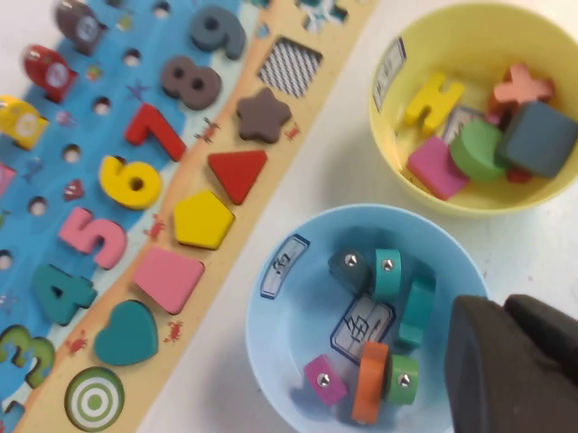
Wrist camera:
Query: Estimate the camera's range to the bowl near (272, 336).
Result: 29.1cm.
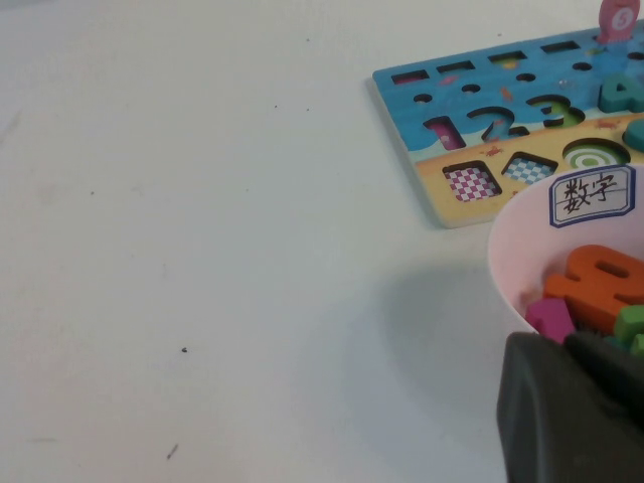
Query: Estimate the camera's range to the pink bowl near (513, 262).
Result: 25.7cm.
